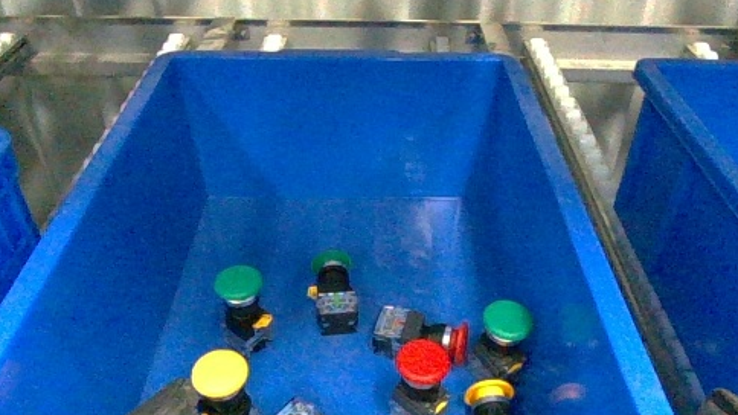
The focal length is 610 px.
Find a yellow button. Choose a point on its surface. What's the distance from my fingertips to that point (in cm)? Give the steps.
Where the fingertips would meet: pixel (437, 396), depth ≈ 10.2 cm
Yellow button: pixel (221, 373), depth ≈ 42.5 cm
Forward = object depth - fingertip depth = 42.5 - 10.2 = 32.3 cm
Right of the fingertips ≈ -12.3 cm
Down from the fingertips ≈ 5.2 cm
Distance = √(forward² + right² + down²) = √(32.3² + (-12.3)² + 5.2²) = 35.0 cm
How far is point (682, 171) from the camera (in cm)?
52.0
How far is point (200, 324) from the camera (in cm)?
55.2
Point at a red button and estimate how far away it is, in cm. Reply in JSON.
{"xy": [421, 359], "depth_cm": 44.7}
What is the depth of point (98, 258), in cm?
41.6
